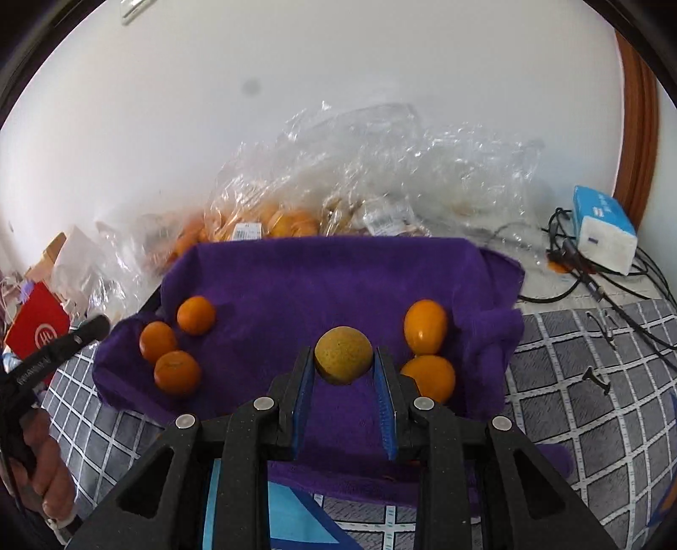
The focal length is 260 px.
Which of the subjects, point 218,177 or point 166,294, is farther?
point 218,177

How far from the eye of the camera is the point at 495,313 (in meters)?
0.14

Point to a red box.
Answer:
[36,326]

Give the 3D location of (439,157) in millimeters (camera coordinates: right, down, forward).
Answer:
(109, -149, 256)

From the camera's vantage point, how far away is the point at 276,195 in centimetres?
33.3

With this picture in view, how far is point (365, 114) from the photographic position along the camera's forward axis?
0.927ft

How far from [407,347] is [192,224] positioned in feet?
1.18

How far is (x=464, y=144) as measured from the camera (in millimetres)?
236

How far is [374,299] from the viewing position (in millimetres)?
228

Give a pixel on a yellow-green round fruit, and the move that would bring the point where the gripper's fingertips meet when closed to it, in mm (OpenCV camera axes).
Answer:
(344, 354), offset (-1, -9, -24)

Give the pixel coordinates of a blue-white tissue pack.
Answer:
(603,231)

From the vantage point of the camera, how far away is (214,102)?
28.7cm

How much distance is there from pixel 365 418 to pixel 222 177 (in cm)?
34.8

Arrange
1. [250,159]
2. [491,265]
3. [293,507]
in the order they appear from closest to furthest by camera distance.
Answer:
[293,507], [491,265], [250,159]

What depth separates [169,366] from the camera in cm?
16.4

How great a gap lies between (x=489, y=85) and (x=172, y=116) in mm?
490

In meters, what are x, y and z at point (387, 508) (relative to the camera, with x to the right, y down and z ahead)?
(0.025, 0.125, 0.106)

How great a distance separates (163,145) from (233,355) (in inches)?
16.12

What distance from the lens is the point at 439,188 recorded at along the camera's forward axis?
28.1 cm

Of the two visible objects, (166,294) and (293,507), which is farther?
(166,294)
